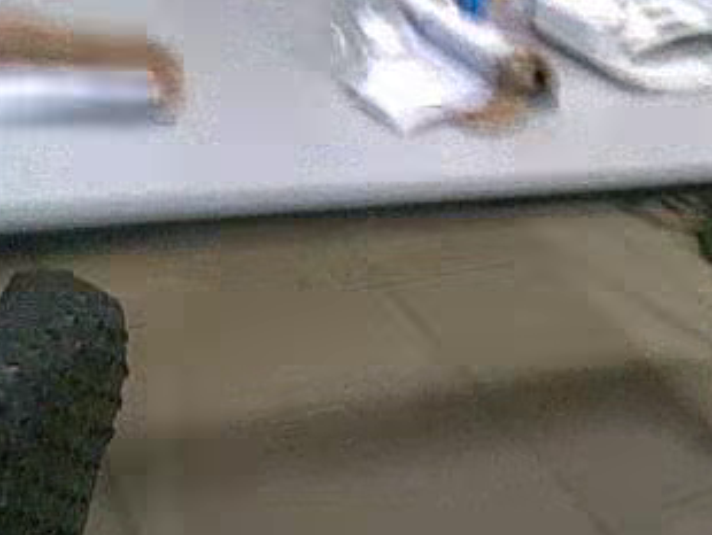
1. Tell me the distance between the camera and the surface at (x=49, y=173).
38.3 cm
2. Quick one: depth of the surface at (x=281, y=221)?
38.3 cm
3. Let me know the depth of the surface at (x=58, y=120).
42.4 cm
